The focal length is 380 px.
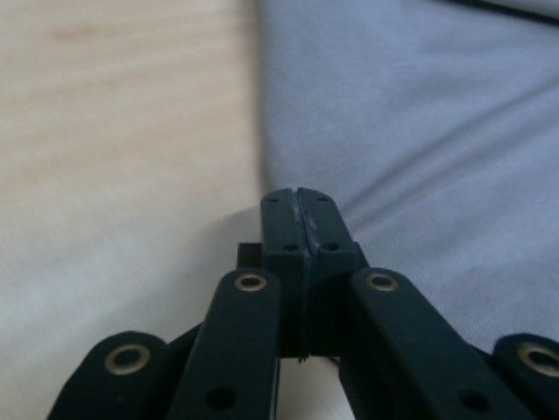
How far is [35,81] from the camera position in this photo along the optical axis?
0.132m

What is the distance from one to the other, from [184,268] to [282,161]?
4.4 cm

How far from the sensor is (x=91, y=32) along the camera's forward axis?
0.147 m

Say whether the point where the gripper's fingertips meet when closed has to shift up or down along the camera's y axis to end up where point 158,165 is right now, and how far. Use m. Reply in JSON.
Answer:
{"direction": "up", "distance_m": 0.022}

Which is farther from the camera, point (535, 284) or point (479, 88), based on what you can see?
point (479, 88)

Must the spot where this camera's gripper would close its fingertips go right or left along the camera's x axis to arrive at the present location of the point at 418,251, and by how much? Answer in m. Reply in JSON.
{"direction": "right", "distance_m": 0.036}

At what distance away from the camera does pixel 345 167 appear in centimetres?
12.6

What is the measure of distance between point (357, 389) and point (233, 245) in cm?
5.5

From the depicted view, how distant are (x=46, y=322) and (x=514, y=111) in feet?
0.626

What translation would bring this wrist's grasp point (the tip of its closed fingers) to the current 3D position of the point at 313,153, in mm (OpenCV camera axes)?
(8, -26, 12)

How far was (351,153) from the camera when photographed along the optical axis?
0.130 metres

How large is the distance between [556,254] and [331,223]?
0.256 ft

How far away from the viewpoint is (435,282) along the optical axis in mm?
102

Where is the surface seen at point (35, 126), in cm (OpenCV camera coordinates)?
(-8.2, -2.8, 12.3)

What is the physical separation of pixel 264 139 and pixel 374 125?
42 millimetres

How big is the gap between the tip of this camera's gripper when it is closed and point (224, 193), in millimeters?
26

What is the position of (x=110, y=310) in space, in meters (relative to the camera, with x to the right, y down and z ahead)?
(-0.046, 0.027, 0.100)

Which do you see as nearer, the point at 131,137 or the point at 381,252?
the point at 381,252

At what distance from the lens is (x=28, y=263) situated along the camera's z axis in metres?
0.102

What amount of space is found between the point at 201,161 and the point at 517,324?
10.3 centimetres

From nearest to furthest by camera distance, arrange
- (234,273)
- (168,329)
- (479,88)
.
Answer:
(234,273) < (168,329) < (479,88)

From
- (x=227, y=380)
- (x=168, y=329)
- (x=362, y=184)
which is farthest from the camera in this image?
(x=362, y=184)

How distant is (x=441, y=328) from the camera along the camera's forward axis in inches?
2.46

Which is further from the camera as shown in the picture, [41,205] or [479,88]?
[479,88]

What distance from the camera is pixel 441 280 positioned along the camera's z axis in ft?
0.338

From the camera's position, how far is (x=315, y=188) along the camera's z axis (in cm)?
11.7

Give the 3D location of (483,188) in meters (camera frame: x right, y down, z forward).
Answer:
(0.069, -0.007, 0.132)
